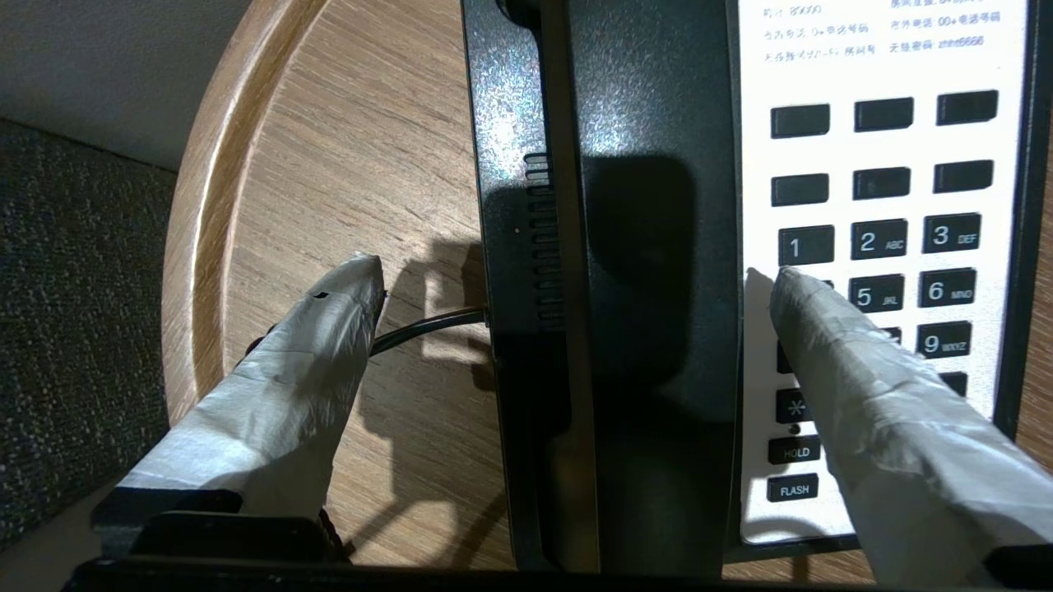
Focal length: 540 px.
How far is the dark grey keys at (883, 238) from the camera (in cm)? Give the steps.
Physical size: about 1.6 cm
Opposite edges: (851, 241), (906, 237)
Apparent size = sqrt((906 - 851)^2 + (241 - 237)^2) = 55 px
Depth = focal length * physical size / apparent size = 540 * 1.6 / 55 = 15.7 cm
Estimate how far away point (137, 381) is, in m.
0.378
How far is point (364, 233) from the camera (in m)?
0.177
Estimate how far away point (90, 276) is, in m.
0.377
